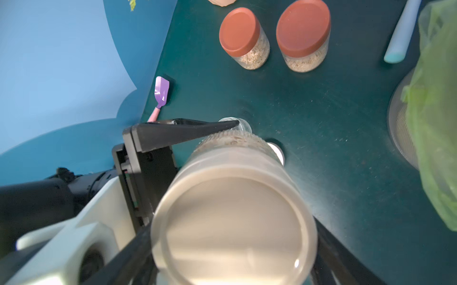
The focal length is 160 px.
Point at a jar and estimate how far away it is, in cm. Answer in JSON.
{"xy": [243, 40], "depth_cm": 30.4}
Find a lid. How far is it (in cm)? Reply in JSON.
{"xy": [303, 23], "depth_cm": 25.3}
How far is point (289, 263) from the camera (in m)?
0.075
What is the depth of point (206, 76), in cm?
48.3
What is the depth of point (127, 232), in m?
0.117
